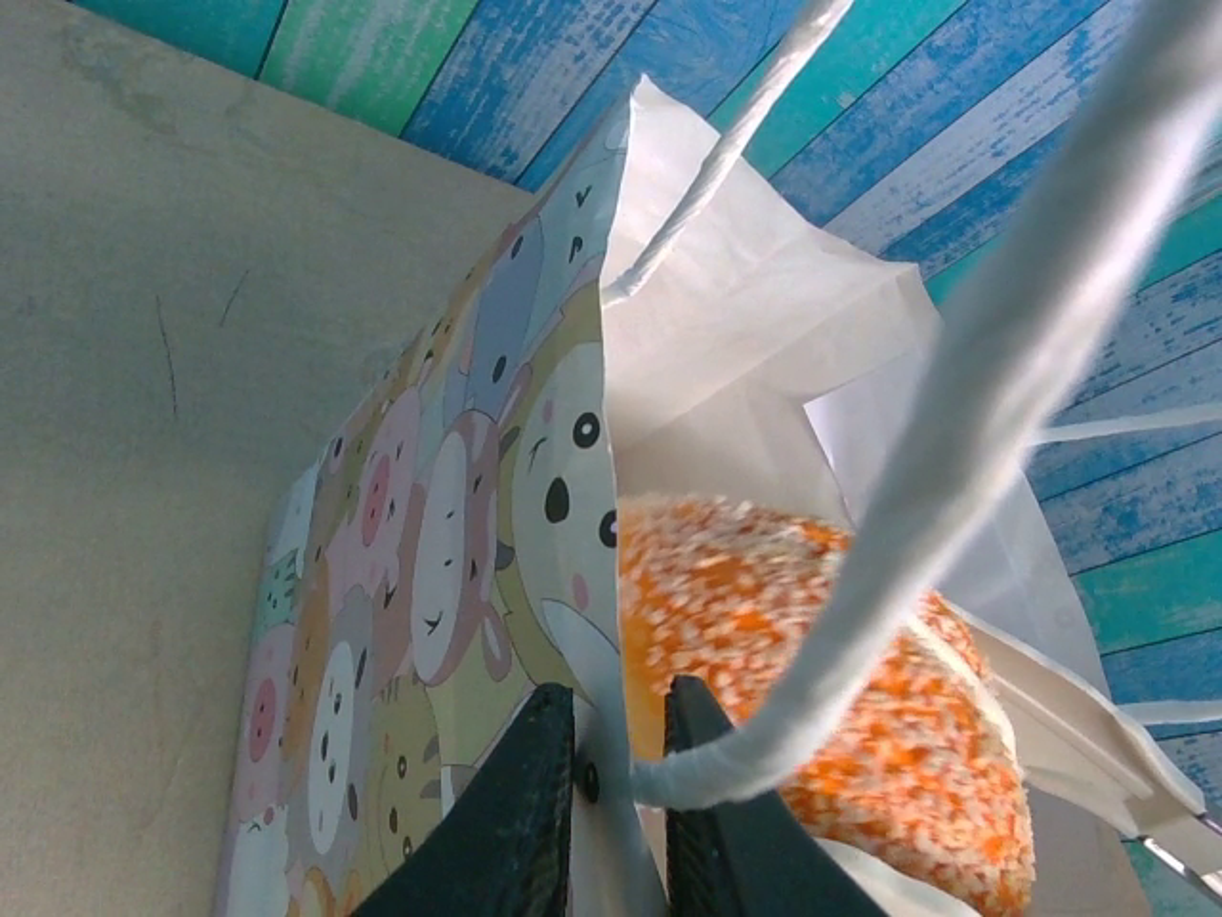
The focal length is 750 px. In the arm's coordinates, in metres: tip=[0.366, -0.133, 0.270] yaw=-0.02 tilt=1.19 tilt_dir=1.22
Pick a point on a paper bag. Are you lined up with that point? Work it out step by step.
Paper bag: pixel (442, 572)
Where the gripper would land, going straight down: (617, 718)
Offset right in the picture ≈ -0.004 m
Offset up in the picture ≈ 0.040 m
Picture right, in the arm's axes = (cos(yaw), sin(yaw)) = (cos(-0.02), sin(-0.02)) = (1.000, -0.020)
Picture up, in the arm's axes = (-sin(yaw), cos(yaw)) = (0.020, 1.000)
Move = offset right · picture right + offset up · picture up = -0.004 · (1.000, -0.020) + 0.040 · (0.020, 1.000) = (-0.003, 0.040) m
Goal = tip + move = (0.366, -0.133) + (-0.003, 0.040) = (0.363, -0.093) m
Length of the move = √((-0.003)² + 0.040²) = 0.040 m
Lined up (within 0.02 m)? 0.040 ≥ 0.02, so no
